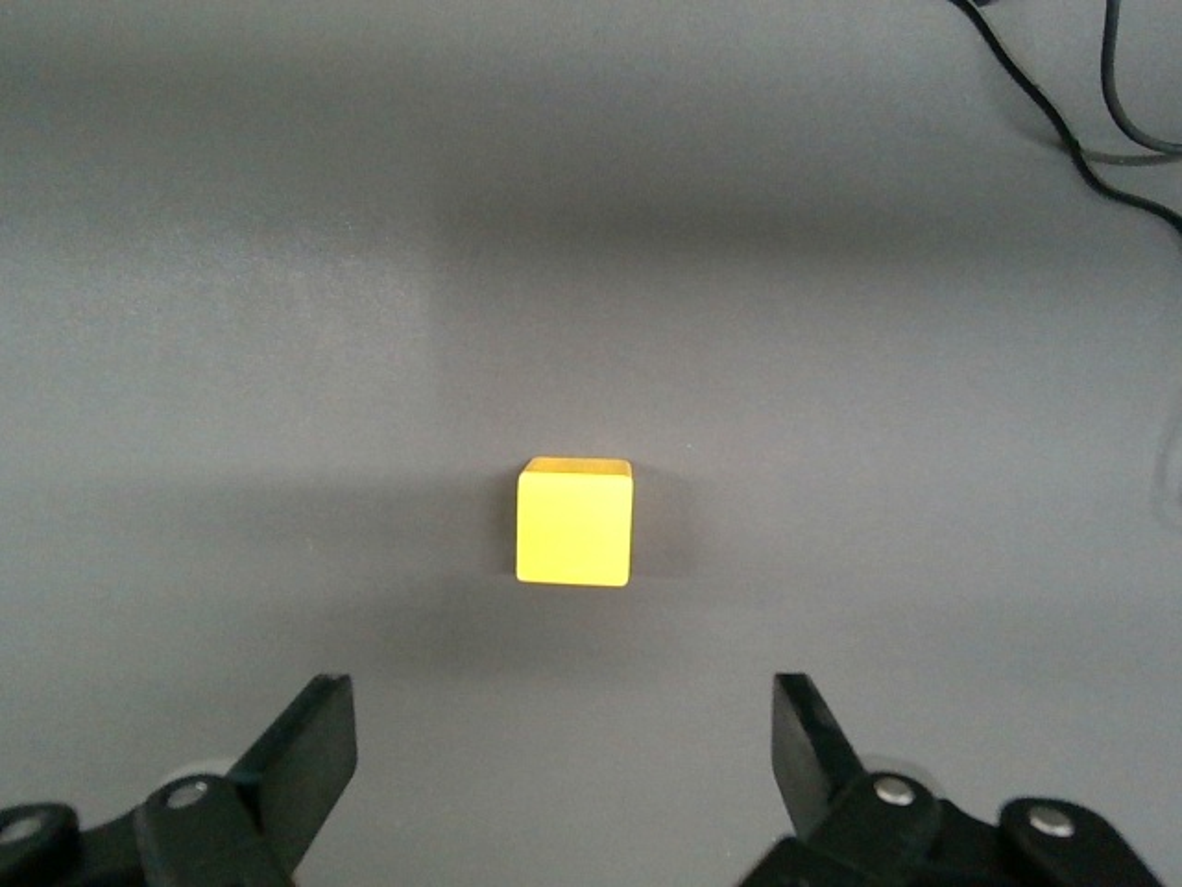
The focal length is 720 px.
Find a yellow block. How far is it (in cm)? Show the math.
Pixel: (573, 499)
Edge pixels: (517, 520), (631, 523)
Size in pixels = sqrt((631 - 517)**2 + (523 - 520)**2) = 114 px
True size ~ 5.0 cm
Distance from the camera = focal length * true size / size in pixels = 720 * 5.0 / 114 = 31.6 cm
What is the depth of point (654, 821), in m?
0.38
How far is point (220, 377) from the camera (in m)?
0.36
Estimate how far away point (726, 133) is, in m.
0.34
